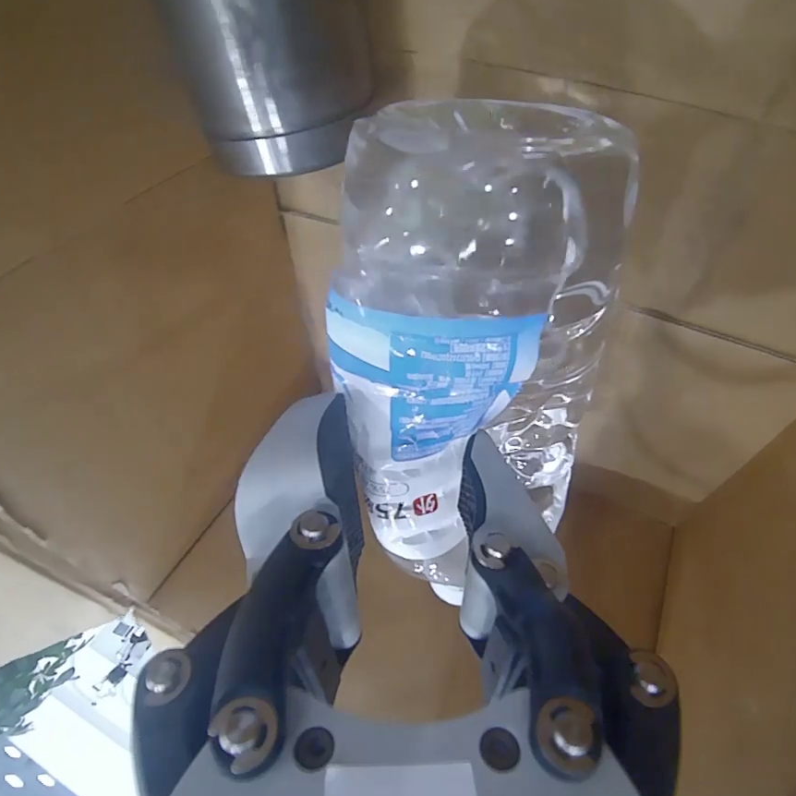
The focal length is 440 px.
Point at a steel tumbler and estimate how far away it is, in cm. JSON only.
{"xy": [271, 54], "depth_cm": 10.3}
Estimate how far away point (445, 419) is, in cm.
10.5
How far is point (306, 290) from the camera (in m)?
0.224
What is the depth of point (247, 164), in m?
0.123
